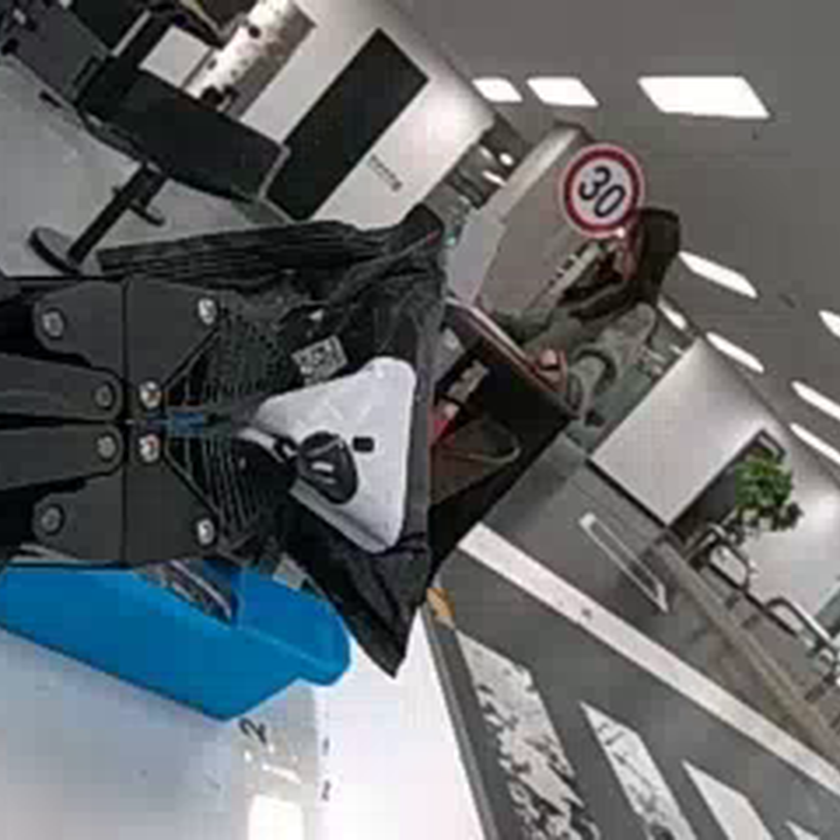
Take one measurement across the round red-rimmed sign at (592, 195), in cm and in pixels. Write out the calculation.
Physical span ~ 42.5 cm
Edge pixels: (569, 219), (631, 157)
Apparent span = sqrt((631 - 569)**2 + (219 - 157)**2) = 88 px
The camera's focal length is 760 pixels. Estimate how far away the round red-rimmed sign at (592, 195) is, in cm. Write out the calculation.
Depth = focal length * physical span / apparent span = 760 * 42.5 / 88 = 367.0 cm
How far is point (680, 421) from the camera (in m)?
6.685
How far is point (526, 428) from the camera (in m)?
1.998
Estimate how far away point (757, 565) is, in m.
6.596
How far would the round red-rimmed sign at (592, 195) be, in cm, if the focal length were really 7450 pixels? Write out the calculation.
Depth = focal length * physical span / apparent span = 7450 * 42.5 / 88 = 3598.0 cm
